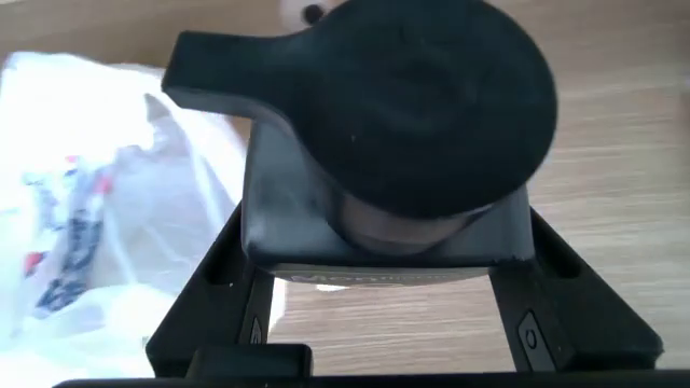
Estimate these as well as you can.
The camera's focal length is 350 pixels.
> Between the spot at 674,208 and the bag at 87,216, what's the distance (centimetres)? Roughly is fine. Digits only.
53
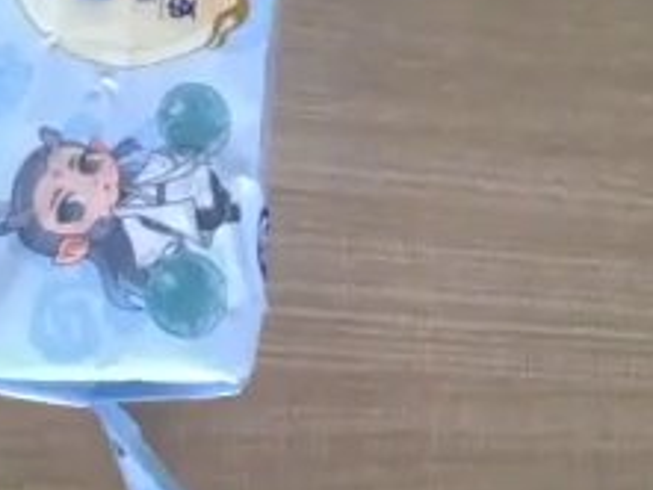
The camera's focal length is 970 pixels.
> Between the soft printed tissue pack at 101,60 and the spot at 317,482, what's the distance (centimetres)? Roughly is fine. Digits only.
17
